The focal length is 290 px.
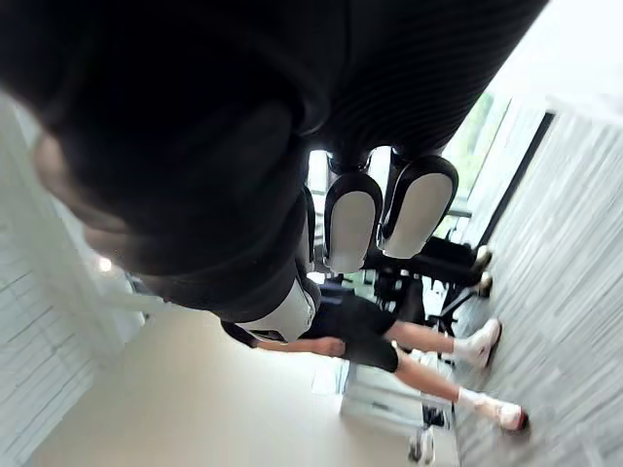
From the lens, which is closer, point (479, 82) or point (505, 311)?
point (479, 82)

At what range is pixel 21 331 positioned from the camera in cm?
165.8

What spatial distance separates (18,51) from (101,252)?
50mm

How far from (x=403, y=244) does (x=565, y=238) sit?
135.6 cm

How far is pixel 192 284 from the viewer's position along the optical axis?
0.283 feet

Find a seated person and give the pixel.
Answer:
(380,336)

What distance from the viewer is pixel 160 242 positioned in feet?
0.22

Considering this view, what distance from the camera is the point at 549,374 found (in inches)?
41.28

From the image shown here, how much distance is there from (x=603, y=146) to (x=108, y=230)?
1.45 meters

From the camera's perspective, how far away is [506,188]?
1590 millimetres

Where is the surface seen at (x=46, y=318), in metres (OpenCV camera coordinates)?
(-1.588, 0.453, 1.789)

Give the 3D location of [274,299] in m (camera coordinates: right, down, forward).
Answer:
(-0.011, 0.020, 0.109)

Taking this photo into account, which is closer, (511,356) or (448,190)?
(448,190)

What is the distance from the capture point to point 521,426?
1.14 metres

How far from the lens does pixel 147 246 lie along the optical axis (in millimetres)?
69

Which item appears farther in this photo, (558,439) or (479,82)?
(558,439)

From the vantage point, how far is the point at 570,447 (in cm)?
88.8

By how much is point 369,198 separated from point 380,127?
35mm
